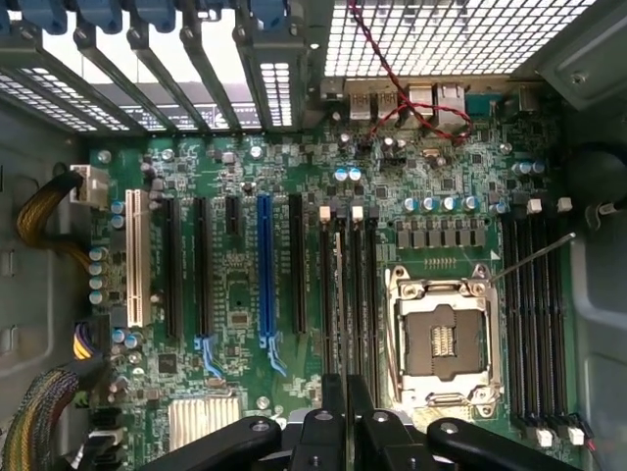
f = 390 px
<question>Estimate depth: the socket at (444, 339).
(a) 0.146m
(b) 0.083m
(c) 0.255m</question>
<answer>c</answer>
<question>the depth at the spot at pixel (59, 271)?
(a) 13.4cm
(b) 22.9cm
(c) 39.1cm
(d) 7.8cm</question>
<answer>b</answer>
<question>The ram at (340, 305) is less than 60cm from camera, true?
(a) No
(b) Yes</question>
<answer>b</answer>
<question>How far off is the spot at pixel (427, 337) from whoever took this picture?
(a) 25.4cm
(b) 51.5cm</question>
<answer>a</answer>
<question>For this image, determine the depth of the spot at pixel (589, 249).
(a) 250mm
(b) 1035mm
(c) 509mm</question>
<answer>a</answer>
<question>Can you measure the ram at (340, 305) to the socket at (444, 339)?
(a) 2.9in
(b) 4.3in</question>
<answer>a</answer>
